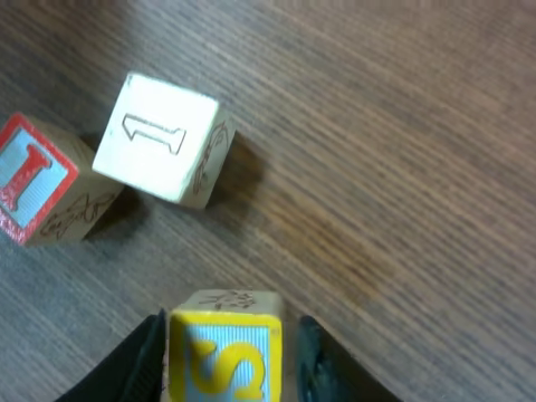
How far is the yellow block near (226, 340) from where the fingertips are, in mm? 13 mm
